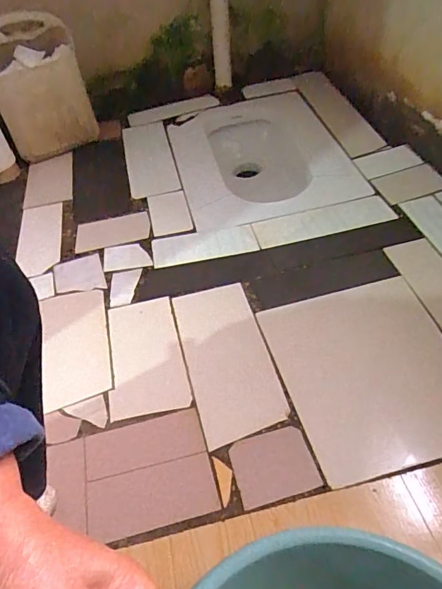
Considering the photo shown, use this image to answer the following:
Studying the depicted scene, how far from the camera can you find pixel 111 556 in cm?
22.6

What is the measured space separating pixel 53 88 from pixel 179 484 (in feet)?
3.200

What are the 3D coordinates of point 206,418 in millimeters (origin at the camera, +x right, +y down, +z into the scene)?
(-21, 180, 641)

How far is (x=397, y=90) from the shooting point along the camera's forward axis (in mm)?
1122

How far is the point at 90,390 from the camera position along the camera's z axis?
69.7 centimetres

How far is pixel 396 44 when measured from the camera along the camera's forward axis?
1.016 m

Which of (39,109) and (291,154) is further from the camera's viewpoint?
(291,154)

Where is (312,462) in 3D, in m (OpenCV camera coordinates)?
(0.120, 0.221, 0.582)

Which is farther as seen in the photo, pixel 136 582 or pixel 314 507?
pixel 314 507

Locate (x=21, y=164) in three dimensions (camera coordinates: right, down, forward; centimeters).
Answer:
(-52.6, -34.3, 116.6)

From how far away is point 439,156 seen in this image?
1.007 m

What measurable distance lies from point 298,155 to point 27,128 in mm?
769

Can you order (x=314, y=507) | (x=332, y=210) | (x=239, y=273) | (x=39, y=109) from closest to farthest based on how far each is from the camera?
(x=314, y=507), (x=239, y=273), (x=332, y=210), (x=39, y=109)

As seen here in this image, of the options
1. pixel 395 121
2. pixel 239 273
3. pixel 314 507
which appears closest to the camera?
pixel 314 507

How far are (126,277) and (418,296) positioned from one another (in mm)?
539

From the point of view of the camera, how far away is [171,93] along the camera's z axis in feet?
4.518

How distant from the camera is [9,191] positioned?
1.119 metres

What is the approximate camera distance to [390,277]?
807 mm

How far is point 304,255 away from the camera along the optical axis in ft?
2.874

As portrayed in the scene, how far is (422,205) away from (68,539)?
94.2 centimetres

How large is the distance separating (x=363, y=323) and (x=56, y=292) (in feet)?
1.885

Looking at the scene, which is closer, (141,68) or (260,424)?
(260,424)

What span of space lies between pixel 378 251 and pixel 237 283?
0.283 m
